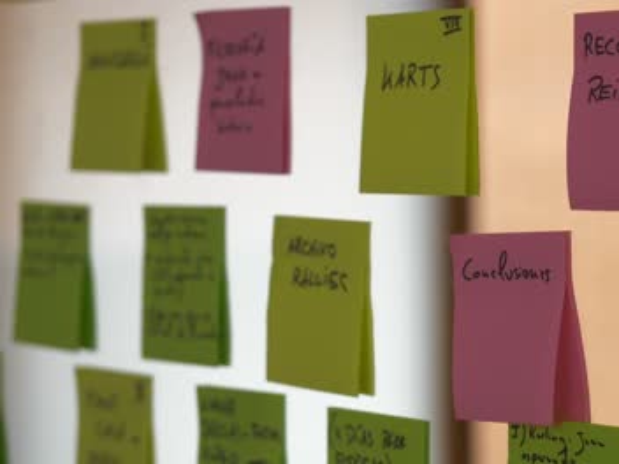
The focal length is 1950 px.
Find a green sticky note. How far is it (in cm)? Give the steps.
Location: (421, 104)
Endpoints: (419, 192), (422, 13)
Span in the image = sqrt((422 - 419)^2 + (192 - 13)^2) = 179 px
Actual span ≈ 7.4 cm
Distance = focal length * actual span / span in the image = 1950 * 7.4 / 179 = 80.6 cm
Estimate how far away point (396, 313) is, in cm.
82.7
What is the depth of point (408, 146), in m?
0.805
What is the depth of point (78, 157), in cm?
93.2
